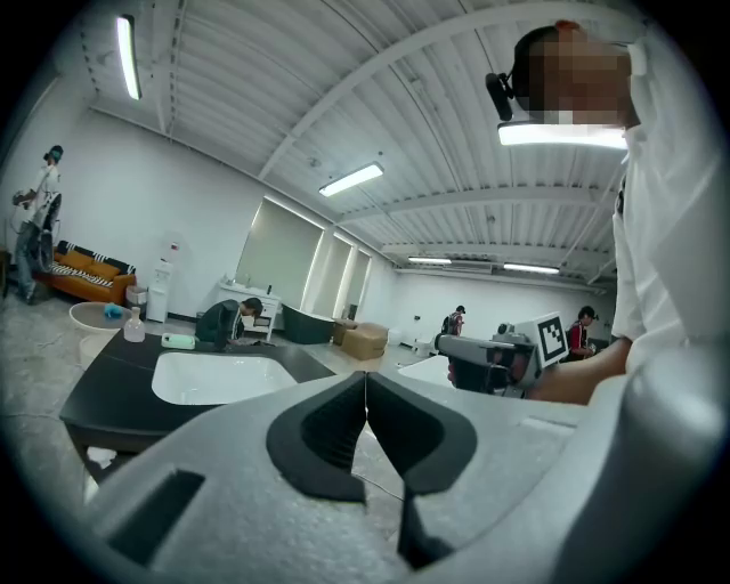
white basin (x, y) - 217,376
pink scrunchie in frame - false
